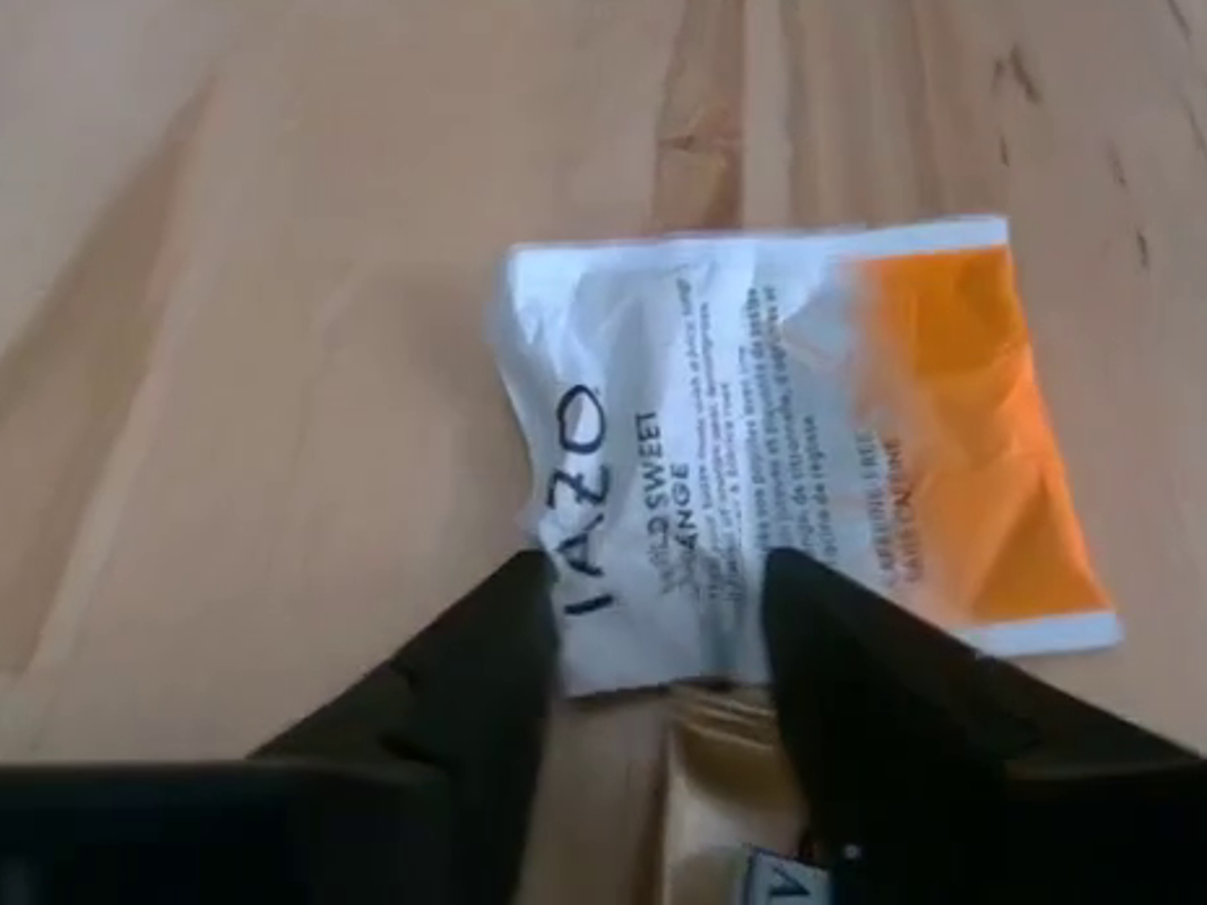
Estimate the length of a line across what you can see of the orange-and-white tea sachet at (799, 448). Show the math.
Actual span ≈ 5.8 cm
Opposite edges: (533, 476), (1050, 423)
Span in the image = sqrt((1050 - 533)^2 + (476 - 423)^2) = 520 px
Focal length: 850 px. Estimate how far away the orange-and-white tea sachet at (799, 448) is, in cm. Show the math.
Distance = focal length * actual span / span in the image = 850 * 5.8 / 520 = 9.5 cm
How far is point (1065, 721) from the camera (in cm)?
6.2
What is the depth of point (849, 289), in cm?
10.0
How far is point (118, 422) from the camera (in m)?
0.102
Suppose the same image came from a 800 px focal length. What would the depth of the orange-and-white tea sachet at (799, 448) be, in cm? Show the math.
Distance = focal length * actual span / span in the image = 800 * 5.8 / 520 = 8.9 cm
